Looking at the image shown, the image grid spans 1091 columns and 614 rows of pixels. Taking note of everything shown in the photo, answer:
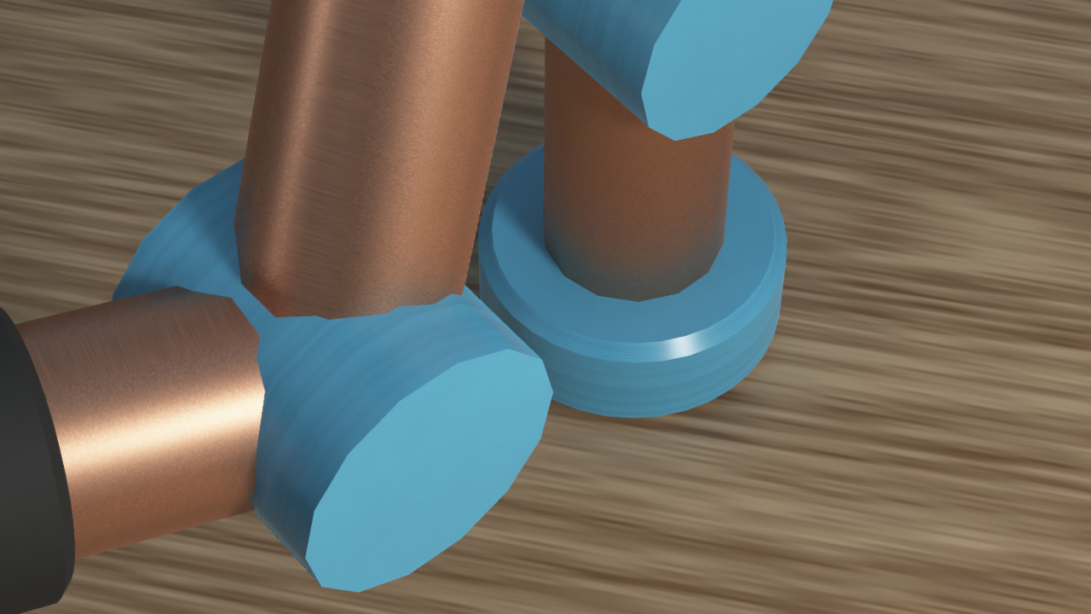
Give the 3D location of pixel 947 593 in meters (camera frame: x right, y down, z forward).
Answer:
(0.112, 0.080, 0.753)

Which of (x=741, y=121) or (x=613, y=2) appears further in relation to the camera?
(x=741, y=121)

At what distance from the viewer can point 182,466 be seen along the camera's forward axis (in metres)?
0.57

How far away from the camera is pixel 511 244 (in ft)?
2.57

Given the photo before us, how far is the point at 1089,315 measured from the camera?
0.81 m

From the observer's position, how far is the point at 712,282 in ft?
2.54

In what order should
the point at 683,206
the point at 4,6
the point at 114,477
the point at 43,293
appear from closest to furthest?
the point at 114,477 < the point at 683,206 < the point at 43,293 < the point at 4,6

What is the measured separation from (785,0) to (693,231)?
0.306 ft

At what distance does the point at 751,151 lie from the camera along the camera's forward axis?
85.1cm

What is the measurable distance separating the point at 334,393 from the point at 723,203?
0.22 meters

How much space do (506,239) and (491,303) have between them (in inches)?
0.75

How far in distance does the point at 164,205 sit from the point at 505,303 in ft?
0.42

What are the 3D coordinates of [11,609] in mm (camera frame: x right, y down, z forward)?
(-111, 63, 565)

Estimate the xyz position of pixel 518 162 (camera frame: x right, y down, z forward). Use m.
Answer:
(-0.008, -0.043, 0.805)

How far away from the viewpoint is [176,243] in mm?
591

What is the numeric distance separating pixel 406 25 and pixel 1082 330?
32.9cm

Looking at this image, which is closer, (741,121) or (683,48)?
(683,48)

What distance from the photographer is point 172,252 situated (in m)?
0.59

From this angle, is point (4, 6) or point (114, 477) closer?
point (114, 477)

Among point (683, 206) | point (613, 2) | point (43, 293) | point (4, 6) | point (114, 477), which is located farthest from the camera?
point (4, 6)

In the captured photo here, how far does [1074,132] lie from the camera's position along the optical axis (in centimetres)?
85.7

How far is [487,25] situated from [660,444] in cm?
25.3

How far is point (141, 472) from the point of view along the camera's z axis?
56.5 cm
